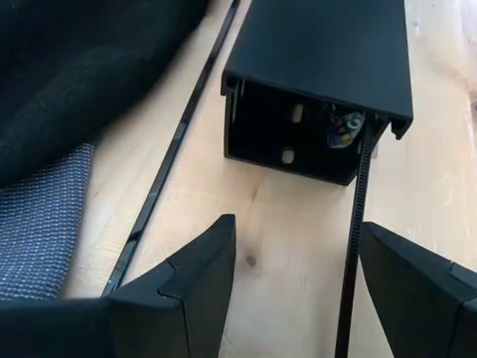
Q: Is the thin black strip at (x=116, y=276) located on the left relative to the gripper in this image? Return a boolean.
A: True
